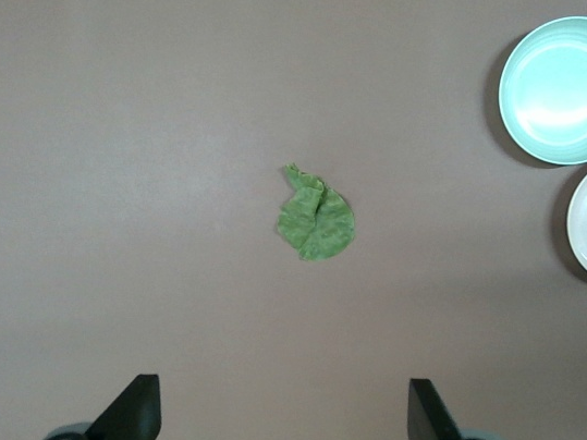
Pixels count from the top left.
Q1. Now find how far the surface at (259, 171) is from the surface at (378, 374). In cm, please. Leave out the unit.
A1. 36.0

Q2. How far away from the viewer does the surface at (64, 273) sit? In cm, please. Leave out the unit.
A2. 66.5

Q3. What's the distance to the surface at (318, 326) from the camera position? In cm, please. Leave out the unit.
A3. 64.1

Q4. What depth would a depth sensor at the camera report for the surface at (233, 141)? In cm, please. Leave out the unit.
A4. 63.3

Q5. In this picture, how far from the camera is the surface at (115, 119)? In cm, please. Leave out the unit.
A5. 64.3

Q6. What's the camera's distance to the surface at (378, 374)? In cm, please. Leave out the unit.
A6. 63.9

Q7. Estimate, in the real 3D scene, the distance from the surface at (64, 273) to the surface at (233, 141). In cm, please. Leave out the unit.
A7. 33.5

